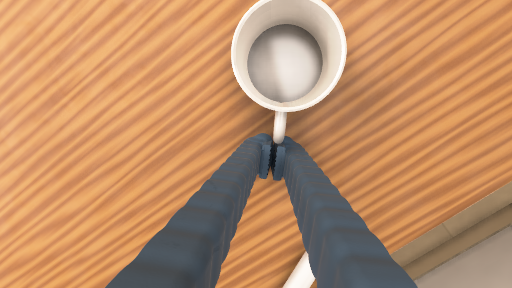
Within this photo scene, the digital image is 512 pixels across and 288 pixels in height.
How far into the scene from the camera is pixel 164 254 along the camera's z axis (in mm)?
82

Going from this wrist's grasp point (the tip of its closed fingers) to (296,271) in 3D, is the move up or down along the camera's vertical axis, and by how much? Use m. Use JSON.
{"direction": "down", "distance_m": 0.155}

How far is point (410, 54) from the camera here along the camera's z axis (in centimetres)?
29.4

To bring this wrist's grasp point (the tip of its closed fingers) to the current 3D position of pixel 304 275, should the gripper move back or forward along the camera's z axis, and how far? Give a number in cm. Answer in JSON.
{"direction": "forward", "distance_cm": 2.8}

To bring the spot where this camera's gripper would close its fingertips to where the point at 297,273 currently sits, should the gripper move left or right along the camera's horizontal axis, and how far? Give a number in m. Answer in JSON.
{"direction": "right", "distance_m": 0.036}

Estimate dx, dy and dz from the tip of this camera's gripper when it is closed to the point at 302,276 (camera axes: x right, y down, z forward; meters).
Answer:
(0.041, 0.158, 0.029)

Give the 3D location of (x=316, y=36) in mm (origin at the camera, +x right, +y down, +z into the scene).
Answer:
(67, -119, 283)

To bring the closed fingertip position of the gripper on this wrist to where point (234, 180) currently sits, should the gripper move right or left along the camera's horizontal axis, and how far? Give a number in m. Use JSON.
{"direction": "left", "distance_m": 0.032}

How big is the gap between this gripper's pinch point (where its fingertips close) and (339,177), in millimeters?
96

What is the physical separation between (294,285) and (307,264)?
35 mm

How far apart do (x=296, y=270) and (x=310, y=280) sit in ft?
0.068

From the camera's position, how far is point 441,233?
110.7 centimetres

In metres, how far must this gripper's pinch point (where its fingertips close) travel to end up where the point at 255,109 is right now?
0.062

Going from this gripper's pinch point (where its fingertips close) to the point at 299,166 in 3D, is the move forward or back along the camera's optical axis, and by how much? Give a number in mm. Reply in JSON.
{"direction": "back", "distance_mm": 96}

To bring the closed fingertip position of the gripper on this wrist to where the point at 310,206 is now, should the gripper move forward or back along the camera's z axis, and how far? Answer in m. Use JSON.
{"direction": "back", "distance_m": 0.160}

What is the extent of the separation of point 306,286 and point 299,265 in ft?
0.089

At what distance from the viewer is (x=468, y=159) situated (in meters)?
0.312

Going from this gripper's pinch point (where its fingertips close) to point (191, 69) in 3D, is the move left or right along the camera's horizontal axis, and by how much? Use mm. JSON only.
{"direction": "left", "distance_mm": 98}

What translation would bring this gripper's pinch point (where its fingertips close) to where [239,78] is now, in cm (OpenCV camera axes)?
(-3.4, -7.2, -7.3)

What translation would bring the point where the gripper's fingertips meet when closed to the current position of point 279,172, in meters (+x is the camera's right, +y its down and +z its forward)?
(0.006, 0.016, -0.031)
